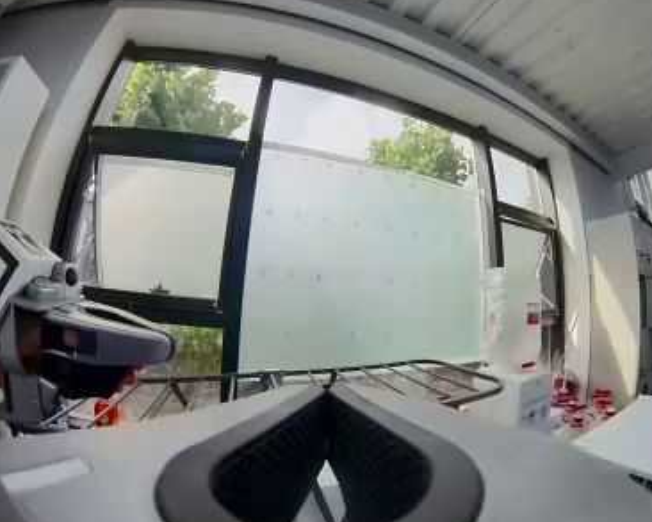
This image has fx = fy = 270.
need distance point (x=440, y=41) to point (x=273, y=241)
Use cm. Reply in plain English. Approximately 159 cm.
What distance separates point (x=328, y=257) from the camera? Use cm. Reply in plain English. Estimated at 140 cm.
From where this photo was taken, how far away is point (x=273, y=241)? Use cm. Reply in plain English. I'd say 133 cm.
